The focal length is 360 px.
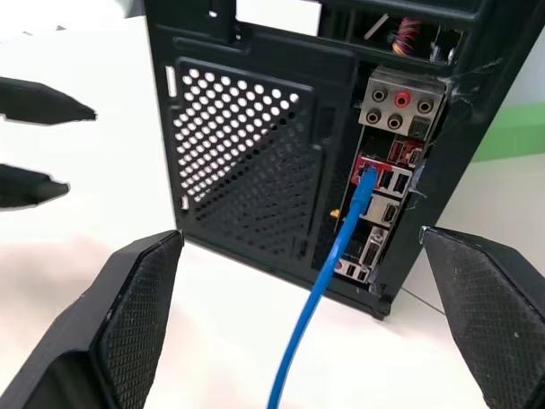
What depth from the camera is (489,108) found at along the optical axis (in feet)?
0.51

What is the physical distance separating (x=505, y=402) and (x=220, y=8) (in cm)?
18.8

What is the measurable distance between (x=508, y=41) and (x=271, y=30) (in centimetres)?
10.1

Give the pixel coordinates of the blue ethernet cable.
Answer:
[330, 263]

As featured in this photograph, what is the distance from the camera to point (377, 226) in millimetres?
227

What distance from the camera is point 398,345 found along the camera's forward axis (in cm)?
26.4

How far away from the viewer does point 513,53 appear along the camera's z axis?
13.9cm

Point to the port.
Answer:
(369, 169)

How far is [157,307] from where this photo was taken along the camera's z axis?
3.16 inches

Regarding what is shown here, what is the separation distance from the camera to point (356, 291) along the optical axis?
0.27 metres

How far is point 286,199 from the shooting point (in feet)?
0.79

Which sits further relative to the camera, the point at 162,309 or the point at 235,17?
the point at 235,17

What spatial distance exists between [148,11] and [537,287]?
209 mm

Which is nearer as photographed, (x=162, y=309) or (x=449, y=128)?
(x=162, y=309)

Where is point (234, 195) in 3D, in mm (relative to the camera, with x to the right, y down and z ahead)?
(-28, -6, 260)

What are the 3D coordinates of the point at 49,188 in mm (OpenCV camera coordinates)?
(-135, -9, 211)

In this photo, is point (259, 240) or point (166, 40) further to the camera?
point (259, 240)

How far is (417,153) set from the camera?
0.19 meters
